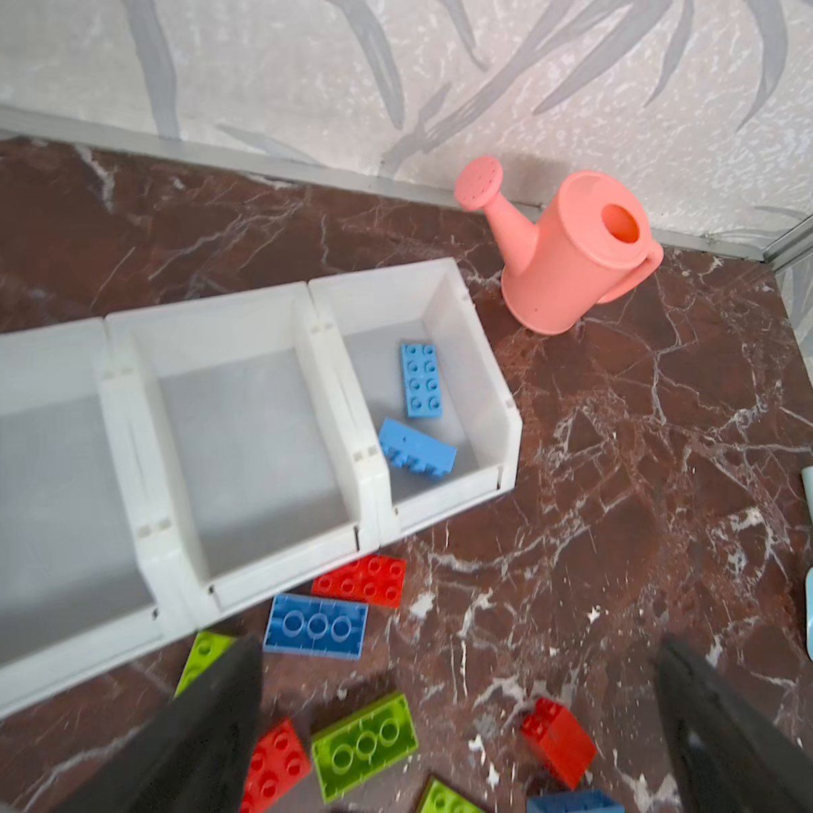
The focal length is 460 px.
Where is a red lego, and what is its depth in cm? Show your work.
Position in the image: (557, 738)
Endpoints: (539, 758), (579, 725)
Size in pixels = √((579 − 539)² + (758 − 725)²) = 52 px
Real size ≈ 3.6 cm
Distance = focal length × real size / size in pixels = 460 × 3.6 / 52 = 31.8 cm
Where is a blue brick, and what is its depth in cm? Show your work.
Position in the image: (313, 624)
Endpoints: (269, 621), (364, 633)
Size in pixels = √((364 − 269)² + (633 − 621)²) = 96 px
Real size ≈ 6.4 cm
Distance = focal length × real size / size in pixels = 460 × 6.4 / 96 = 30.7 cm
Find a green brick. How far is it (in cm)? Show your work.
Position in the image: (367, 740)
Endpoints: (347, 717), (377, 772)
Size in pixels = √((377 − 347)² + (772 − 717)²) = 63 px
Real size ≈ 4.0 cm
Distance = focal length × real size / size in pixels = 460 × 4.0 / 63 = 29.2 cm
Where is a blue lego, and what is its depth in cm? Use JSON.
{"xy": [412, 450], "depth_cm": 35.7}
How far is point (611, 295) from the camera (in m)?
0.489
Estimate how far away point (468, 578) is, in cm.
37.6
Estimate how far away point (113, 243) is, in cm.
36.5
